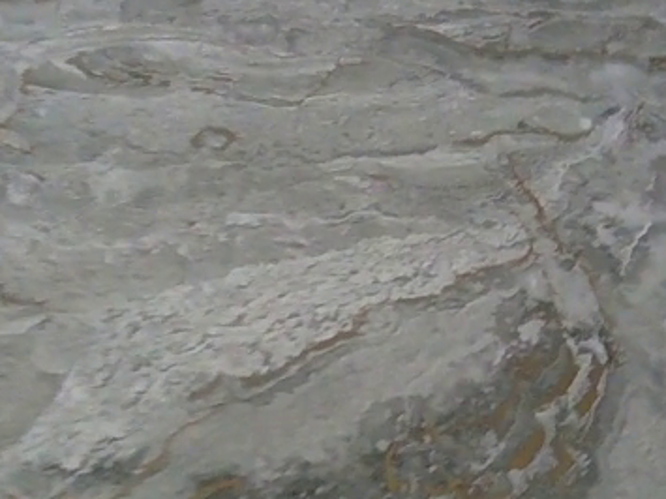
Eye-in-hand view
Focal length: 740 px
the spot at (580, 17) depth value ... 279 mm
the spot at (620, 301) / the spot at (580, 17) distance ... 125 mm
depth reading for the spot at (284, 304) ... 206 mm
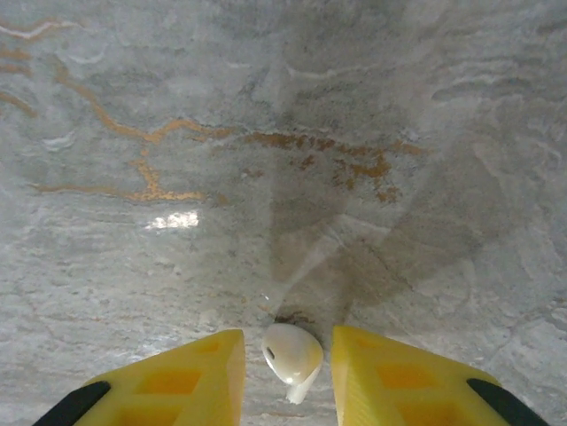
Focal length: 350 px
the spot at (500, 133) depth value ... 68 mm
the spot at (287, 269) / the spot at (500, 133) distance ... 56 mm
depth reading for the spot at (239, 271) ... 90 mm
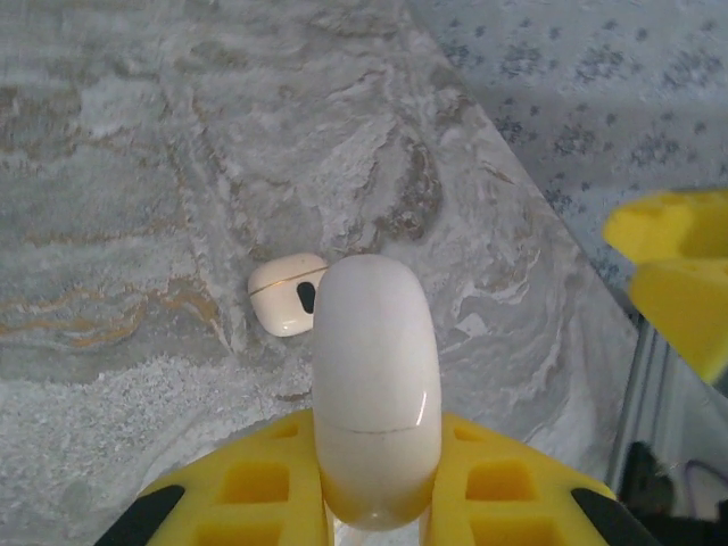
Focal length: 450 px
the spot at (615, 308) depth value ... 533 mm
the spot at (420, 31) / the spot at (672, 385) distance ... 524 mm
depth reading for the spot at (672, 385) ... 556 mm
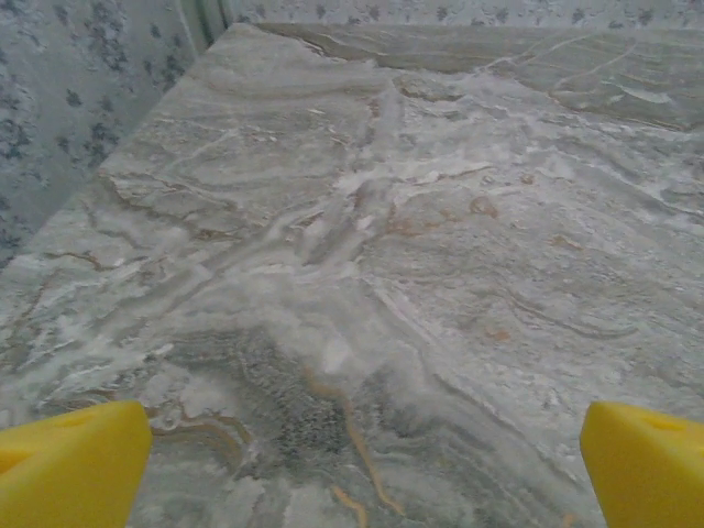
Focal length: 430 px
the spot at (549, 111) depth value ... 270 mm
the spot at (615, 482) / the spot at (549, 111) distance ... 246 mm
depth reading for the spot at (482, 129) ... 263 mm
